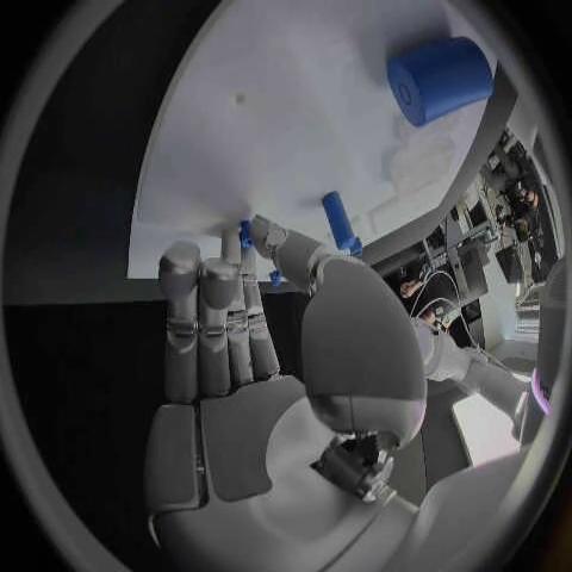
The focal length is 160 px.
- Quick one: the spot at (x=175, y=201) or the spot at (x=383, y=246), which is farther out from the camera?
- The spot at (x=383, y=246), by depth.
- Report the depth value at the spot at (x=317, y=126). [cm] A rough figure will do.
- About 8 centimetres.
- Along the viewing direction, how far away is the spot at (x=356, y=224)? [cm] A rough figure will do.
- The camera is 21 centimetres from the spot at (x=356, y=224).
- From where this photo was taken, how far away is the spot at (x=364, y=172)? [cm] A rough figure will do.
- Looks like 12 centimetres.
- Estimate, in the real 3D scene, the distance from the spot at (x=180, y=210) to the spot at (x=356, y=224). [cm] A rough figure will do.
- I get 22 centimetres.
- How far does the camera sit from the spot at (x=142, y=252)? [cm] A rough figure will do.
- About 11 centimetres from the camera.
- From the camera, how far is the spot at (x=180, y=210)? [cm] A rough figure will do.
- That's 9 centimetres.
